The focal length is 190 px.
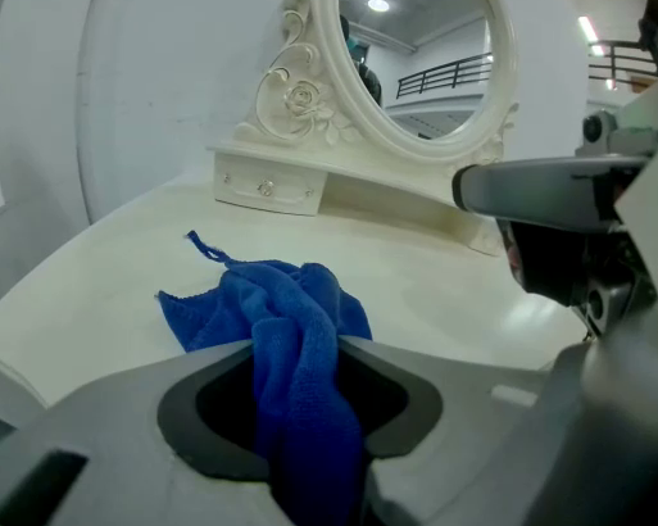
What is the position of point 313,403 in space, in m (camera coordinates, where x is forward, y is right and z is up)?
(0.075, -0.005, -0.061)

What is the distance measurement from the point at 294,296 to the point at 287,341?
2.6 cm

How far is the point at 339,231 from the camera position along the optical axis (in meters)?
0.333

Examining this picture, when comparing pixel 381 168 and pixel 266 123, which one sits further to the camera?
pixel 381 168

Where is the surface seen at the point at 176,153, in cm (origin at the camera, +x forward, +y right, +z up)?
(33.1, -36.0, 26.1)

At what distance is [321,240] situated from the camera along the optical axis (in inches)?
11.49

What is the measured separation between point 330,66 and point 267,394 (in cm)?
47.8

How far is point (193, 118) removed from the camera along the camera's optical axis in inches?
11.78

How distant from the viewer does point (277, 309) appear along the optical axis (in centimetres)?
10.6

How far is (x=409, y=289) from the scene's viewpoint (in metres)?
0.251

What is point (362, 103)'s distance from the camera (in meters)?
0.324

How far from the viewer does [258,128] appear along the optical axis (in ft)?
1.053

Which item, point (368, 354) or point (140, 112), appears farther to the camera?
point (140, 112)

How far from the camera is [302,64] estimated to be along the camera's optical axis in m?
0.261

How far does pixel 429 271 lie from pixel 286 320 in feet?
0.901

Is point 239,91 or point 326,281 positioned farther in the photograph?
point 239,91

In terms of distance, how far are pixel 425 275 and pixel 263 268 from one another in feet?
0.837

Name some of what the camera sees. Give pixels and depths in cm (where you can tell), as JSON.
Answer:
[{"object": "fabric", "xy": [300, 395], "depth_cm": 7.7}, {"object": "ornate oval mirror", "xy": [420, 41]}]
